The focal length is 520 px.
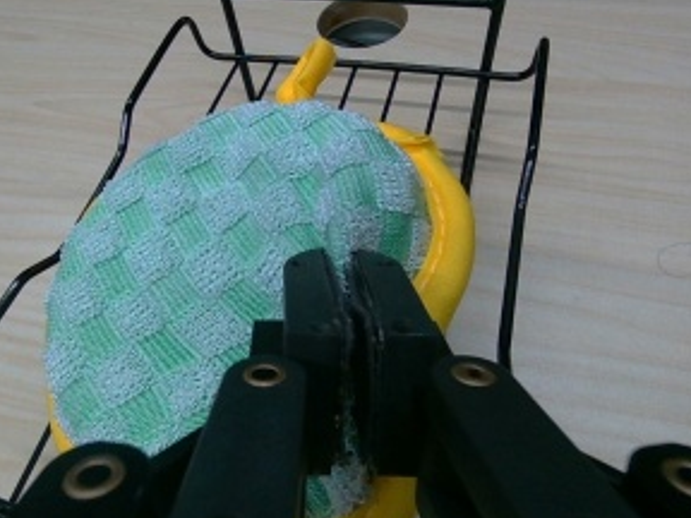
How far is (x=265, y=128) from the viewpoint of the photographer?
136 millimetres

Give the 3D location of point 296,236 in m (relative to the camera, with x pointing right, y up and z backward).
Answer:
(-0.011, 0.005, -0.115)

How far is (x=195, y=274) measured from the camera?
0.11 m

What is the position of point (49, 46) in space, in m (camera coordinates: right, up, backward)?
(-0.186, 0.134, -0.310)

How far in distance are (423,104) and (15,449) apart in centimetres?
22.5

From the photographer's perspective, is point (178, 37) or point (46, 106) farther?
point (178, 37)

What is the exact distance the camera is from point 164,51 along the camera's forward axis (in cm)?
20.2

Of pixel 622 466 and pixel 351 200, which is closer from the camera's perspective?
pixel 351 200

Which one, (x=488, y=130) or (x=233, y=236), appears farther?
(x=488, y=130)

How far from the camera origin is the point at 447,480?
72mm

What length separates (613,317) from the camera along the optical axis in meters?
0.19

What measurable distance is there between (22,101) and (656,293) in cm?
32.5

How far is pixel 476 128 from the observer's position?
0.23m

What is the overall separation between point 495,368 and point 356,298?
28mm

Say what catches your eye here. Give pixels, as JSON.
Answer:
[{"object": "black wire rack", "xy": [145, 82]}]

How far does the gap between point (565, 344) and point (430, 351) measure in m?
0.13

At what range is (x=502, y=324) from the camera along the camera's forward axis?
7.44 inches

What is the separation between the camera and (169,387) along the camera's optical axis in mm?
101
